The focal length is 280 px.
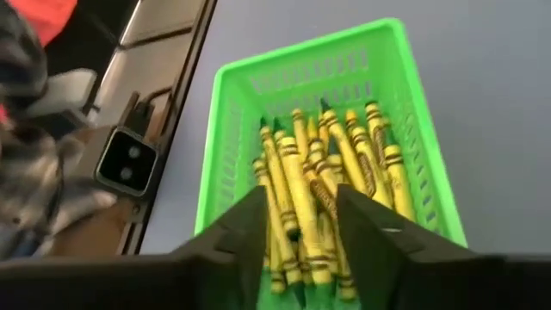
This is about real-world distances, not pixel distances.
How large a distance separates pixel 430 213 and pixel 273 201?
0.269ft

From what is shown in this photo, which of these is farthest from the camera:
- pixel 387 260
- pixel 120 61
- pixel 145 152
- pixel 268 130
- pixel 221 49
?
pixel 120 61

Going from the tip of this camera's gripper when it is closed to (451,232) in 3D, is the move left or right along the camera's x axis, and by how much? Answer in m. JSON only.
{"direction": "right", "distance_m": 0.050}

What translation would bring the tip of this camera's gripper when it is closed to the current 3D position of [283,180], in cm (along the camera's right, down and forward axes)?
(-0.6, -0.4, 5.7)

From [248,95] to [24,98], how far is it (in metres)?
0.445

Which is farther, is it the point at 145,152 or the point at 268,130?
the point at 145,152

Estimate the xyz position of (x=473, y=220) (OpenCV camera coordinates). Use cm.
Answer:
(10.2, 3.4, 14.4)

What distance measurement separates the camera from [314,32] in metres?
0.245

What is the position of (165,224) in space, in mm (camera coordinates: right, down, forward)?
(-86, 53, 217)

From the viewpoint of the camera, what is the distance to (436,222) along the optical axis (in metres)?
0.109

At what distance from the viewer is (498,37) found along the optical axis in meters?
0.181

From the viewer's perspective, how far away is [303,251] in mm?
146

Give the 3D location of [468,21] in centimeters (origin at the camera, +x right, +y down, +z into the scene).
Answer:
(13.5, -9.4, 19.4)

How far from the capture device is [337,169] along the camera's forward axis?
0.157 metres

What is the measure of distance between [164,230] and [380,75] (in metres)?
0.188

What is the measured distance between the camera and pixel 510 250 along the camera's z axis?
0.438ft

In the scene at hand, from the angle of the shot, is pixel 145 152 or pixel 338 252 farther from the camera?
pixel 145 152

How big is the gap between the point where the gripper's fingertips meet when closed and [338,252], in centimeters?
4.8

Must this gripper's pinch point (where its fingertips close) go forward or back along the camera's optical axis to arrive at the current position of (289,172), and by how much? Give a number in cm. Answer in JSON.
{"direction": "forward", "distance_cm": 5.2}

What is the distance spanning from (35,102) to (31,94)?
0.58 inches

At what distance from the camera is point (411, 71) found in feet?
0.422

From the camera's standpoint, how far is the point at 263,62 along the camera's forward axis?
17.0cm

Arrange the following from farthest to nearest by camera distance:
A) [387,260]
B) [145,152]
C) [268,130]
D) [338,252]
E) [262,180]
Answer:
[145,152], [268,130], [262,180], [338,252], [387,260]

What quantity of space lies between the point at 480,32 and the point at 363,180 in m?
0.139

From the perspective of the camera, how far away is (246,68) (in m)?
0.174

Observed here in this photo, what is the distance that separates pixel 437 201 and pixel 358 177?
0.045 m

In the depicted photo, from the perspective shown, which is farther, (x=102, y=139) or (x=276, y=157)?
(x=102, y=139)
